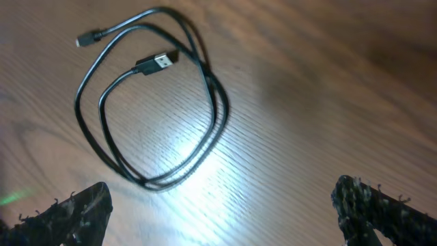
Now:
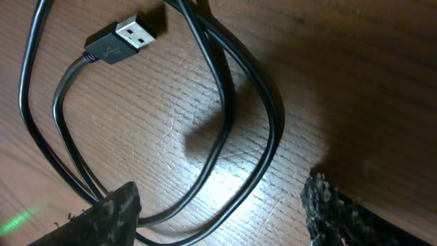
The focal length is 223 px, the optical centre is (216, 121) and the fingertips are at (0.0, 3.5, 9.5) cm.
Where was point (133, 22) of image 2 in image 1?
[164, 55]
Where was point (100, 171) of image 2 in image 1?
[118, 140]
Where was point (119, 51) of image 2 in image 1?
[153, 69]
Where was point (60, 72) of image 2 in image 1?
[111, 78]
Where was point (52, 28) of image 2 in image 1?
[113, 53]
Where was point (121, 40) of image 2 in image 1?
[155, 63]
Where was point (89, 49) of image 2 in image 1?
[137, 66]
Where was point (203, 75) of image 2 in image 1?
[193, 86]
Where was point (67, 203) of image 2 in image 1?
[85, 165]
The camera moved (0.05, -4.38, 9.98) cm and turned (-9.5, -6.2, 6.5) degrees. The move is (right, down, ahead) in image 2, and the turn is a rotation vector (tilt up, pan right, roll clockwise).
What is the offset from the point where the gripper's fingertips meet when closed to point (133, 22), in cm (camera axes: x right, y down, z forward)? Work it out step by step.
Match in image 1: (164, 55)
Lens distortion: small
With the camera's turn undone = (164, 55) rotated by (9.5, 6.2, -6.5) degrees = (177, 20)
Disparity in x = 177 - 133 = 44 px
Pixels from centre = 177 - 216 = -39 px
Depth = (focal length · move right - pixels from centre · move ahead) / disparity = (223 · 0.05 - (-39) · 9.98) / 44 = (11.15 - (-389.22)) / 44 = 400.37 / 44 = 9.1 cm
Right of the camera = (x - centre x) · depth / focal length = (133 - 216) · 9.1 / 223 = -3.4 cm
Down from the camera = (y - centre y) · depth / focal length = (22 - 121) · 9.1 / 223 = -4.0 cm
Offset = (right, down, depth) - fingertips = (-3.4, -4.0, 9.1) - (0.0, 3.5, 9.5) = (-3.4, -7.5, -0.4) cm
Would closing now pinch that exact spot? no
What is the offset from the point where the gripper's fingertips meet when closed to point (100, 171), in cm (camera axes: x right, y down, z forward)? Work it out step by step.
Match in image 1: (118, 140)
Lens distortion: small
With the camera's turn undone = (118, 140) rotated by (9.5, 6.2, -6.5) degrees = (146, 112)
Disparity in y = 112 - 171 = -59 px
Pixels from centre = 112 - 121 = -9 px
Depth = (focal length · move down - pixels from centre · move ahead) / disparity = (223 · (-4.38) - (-9) · 9.98) / (-59) = (-976.74 - (-89.82)) / (-59) = -886.92 / (-59) = 15.0 cm
Right of the camera = (x - centre x) · depth / focal length = (100 - 216) · 15.0 / 223 = -7.8 cm
Down from the camera = (y - centre y) · depth / focal length = (171 - 121) · 15.0 / 223 = 3.4 cm
Offset = (right, down, depth) - fingertips = (-7.8, 3.4, 15.0) - (0.0, 3.5, 9.5) = (-7.8, -0.1, 5.5) cm
Would closing now pinch that exact spot? no
